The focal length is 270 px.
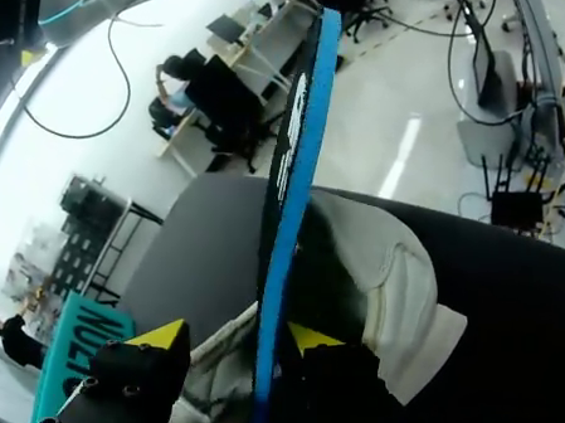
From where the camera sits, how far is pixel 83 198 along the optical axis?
6.405 ft

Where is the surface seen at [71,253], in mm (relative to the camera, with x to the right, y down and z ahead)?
(-2032, 402, 1959)

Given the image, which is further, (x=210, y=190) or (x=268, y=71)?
(x=268, y=71)

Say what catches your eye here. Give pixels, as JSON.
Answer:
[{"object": "insole", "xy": [288, 164]}]

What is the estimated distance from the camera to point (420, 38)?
1.596 m

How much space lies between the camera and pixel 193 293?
1.215 ft

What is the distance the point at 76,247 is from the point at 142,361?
2730 millimetres

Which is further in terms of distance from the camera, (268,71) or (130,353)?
(268,71)

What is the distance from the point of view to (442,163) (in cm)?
103.1

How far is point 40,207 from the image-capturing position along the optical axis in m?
1.978

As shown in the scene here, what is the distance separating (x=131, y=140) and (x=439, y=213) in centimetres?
292.5

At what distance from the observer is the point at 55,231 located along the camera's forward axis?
1898mm

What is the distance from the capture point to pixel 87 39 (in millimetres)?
1932

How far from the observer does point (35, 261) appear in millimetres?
1780

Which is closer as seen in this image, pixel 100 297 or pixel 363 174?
pixel 363 174

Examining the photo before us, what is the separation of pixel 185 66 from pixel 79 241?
74.27 inches

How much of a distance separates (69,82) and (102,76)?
39.6 centimetres

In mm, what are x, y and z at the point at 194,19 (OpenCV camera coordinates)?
(-966, -2412, 2538)
